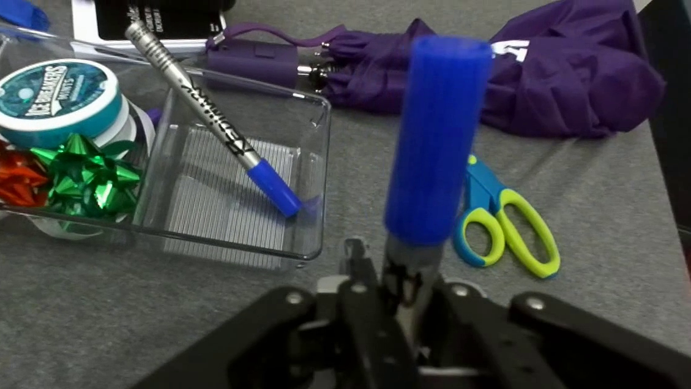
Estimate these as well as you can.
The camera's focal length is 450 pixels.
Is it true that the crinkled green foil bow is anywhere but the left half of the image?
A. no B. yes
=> A
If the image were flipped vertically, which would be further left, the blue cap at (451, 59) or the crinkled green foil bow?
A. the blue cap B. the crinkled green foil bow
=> B
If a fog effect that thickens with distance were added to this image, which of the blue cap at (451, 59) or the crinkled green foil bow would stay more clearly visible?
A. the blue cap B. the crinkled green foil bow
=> A
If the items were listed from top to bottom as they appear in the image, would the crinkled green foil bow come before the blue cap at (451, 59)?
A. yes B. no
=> B
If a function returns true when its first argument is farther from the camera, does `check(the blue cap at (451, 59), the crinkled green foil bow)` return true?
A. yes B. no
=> B
